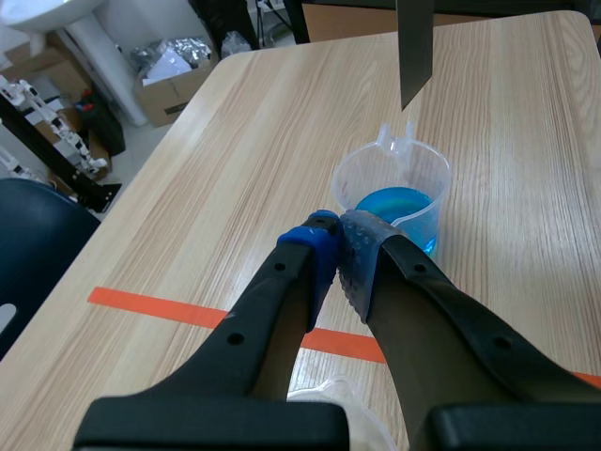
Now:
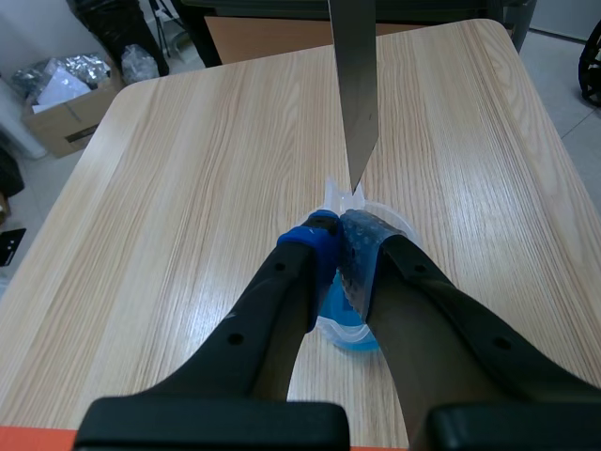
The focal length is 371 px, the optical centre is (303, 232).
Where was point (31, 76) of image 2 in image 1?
[145, 53]
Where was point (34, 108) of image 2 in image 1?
[143, 81]
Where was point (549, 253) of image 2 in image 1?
[579, 214]
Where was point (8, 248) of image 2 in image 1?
[106, 198]
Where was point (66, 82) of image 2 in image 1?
[172, 60]
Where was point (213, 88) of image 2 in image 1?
[301, 61]
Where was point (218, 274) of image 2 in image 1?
[282, 203]
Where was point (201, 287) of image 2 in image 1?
[267, 211]
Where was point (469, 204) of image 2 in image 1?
[512, 169]
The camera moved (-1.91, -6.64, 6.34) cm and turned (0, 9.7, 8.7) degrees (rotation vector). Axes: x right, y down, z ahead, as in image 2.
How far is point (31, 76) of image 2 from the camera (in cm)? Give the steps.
Match in image 1: (145, 53)
Lens distortion: small
Without the rotation = (145, 53) rotated by (0, -9.7, -8.7) degrees = (35, 69)
Disparity in y = 69 - 76 = -7 px, too small to triangulate
Estimated depth ≈ 192.3 cm
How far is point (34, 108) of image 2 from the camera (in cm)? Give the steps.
Match in image 1: (143, 81)
Lens distortion: small
Without the rotation = (143, 81) rotated by (0, -9.7, -8.7) degrees = (38, 99)
Disparity in y = 99 - 108 = -9 px, too small to triangulate
Estimated depth ≈ 184.0 cm
